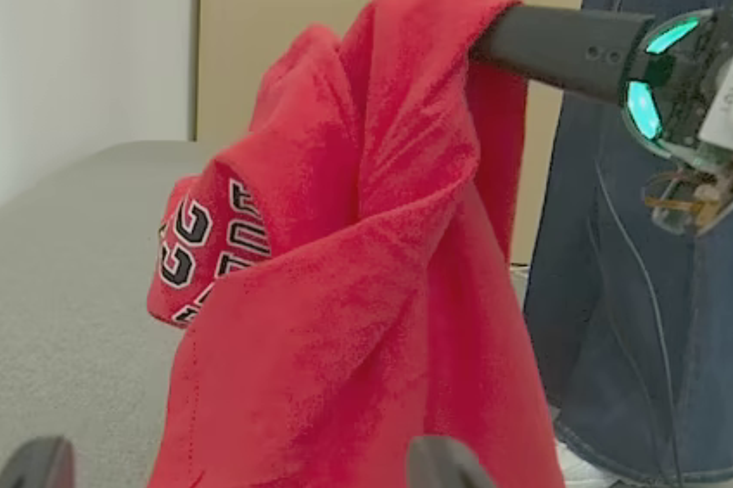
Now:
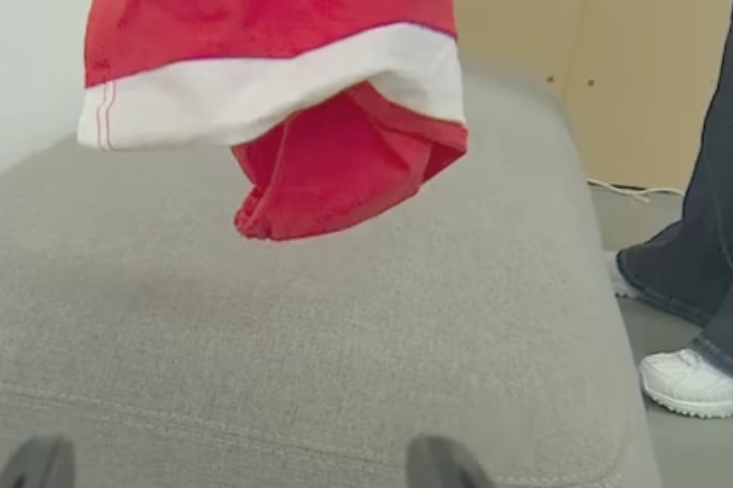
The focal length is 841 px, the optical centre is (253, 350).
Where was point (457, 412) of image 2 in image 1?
out of view
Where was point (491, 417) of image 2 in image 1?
out of view
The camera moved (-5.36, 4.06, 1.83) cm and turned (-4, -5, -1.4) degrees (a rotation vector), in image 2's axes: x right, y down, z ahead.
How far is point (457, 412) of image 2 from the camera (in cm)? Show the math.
In image 1: out of view, so can't triangulate
Estimated depth ≈ 41.9 cm
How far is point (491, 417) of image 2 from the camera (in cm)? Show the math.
In image 1: out of view, so can't triangulate
Estimated depth ≈ 41.7 cm
